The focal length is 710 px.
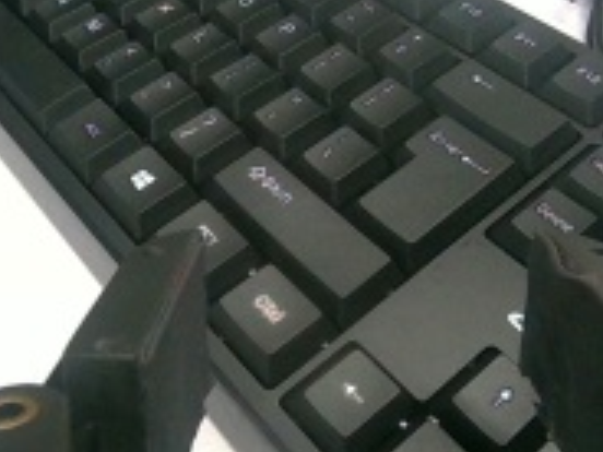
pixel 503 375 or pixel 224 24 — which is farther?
pixel 224 24

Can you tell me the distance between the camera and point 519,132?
0.164m

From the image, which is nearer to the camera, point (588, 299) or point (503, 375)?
point (588, 299)

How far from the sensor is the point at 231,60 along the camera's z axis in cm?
19.2

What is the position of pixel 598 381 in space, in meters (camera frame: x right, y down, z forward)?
(0.033, 0.017, 0.079)

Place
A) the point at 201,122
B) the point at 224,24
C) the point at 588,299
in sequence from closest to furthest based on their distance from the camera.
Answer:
the point at 588,299 < the point at 201,122 < the point at 224,24

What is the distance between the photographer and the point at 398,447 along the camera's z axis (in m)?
0.124

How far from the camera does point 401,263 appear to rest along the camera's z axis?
0.495ft

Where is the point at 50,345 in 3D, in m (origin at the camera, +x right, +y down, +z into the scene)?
(-0.058, 0.028, 0.164)

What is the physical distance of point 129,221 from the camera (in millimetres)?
162

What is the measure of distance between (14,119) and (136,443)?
14.4 centimetres

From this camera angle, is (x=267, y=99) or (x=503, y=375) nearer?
(x=503, y=375)

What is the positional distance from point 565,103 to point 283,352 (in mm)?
93

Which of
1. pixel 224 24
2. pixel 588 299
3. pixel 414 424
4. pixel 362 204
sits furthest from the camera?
pixel 224 24

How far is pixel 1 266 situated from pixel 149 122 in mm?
52

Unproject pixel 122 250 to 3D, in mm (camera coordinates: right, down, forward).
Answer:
(-40, 6, 162)

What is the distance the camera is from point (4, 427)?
0.066m

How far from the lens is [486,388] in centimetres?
12.9

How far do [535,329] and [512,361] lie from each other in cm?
4.1

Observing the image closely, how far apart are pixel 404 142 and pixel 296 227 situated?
1.39 inches

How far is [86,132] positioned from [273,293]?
0.229ft

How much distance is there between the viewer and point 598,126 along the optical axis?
0.169 m

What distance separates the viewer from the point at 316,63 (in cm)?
18.5
